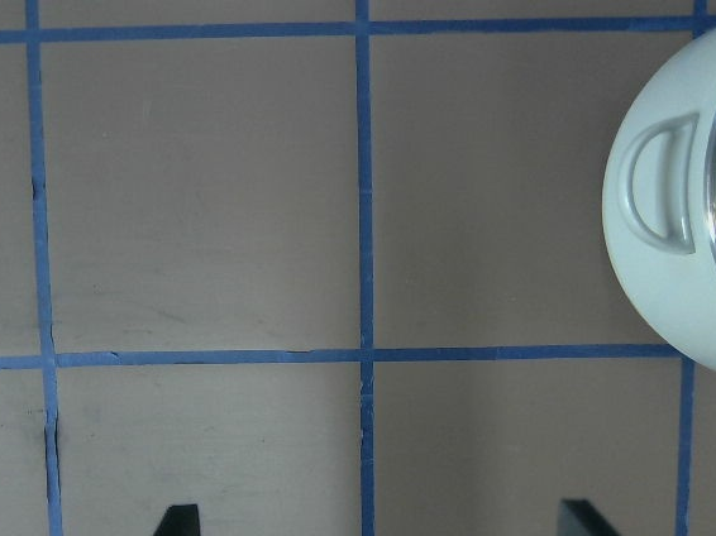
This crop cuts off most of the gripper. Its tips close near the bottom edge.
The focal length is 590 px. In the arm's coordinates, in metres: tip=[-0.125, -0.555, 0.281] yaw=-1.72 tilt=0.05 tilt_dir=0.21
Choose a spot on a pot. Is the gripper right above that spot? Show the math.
Pot: pixel (667, 182)
Where the gripper would land: (352, 359)
Error right in the image ≈ 0.170 m
Error up in the image ≈ 0.114 m
Image right, in the arm's axes = (cos(yaw), sin(yaw)) = (cos(-1.72), sin(-1.72)) = (-0.149, -0.989)
Image up, in the arm's axes = (-sin(yaw), cos(yaw)) = (0.989, -0.149)
Move = error right × image right + error up × image up = 0.170 × (-0.149, -0.989) + 0.114 × (0.989, -0.149) = (0.087, -0.185) m
Goal = tip + move = (-0.125, -0.555) + (0.087, -0.185) = (-0.038, -0.740) m
Distance to move = √(0.087² + (-0.185)²) = 0.204 m
Lined up (within 0.02 m)? 0.204 ≥ 0.02, so no
